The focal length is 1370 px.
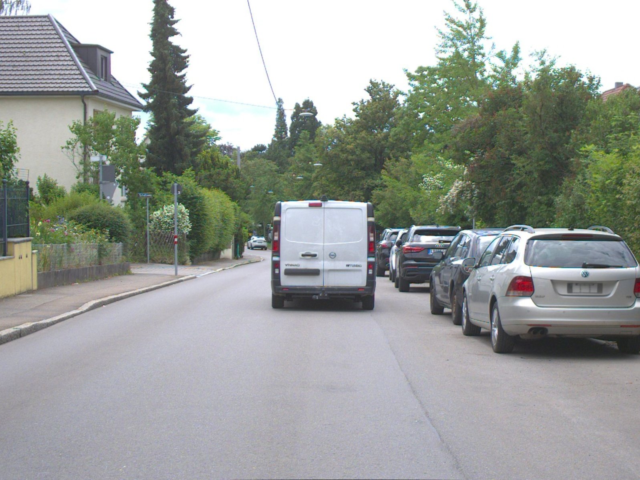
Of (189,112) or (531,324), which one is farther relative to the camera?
(189,112)

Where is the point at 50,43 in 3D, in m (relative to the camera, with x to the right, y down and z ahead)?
(-12.41, -9.01, 63.28)

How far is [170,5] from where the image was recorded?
78.3 metres

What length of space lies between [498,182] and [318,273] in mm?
17225

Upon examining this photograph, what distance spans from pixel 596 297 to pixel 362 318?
291 inches

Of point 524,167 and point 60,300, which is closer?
point 60,300

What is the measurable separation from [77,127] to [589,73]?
101 ft

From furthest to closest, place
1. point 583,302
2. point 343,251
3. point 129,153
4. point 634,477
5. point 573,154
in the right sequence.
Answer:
point 129,153 > point 573,154 > point 343,251 > point 583,302 > point 634,477

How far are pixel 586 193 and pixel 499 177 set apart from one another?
6.87 meters

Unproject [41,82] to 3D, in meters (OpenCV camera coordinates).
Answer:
(-12.35, -6.96, 60.89)

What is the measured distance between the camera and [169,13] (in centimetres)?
7844

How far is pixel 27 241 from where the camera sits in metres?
27.2

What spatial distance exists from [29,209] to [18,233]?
204 centimetres

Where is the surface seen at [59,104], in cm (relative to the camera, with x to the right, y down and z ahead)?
(-1151, -596, 6078)

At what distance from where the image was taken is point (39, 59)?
6231 centimetres

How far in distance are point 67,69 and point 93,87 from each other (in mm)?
2087

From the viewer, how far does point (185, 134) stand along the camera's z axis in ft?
257

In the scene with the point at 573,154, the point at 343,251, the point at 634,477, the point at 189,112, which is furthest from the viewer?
the point at 189,112

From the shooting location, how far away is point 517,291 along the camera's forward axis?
15.7 meters

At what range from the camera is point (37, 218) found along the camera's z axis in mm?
28800

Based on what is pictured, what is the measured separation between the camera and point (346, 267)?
917 inches

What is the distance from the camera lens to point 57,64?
61834 mm

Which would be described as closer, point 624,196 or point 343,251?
point 343,251
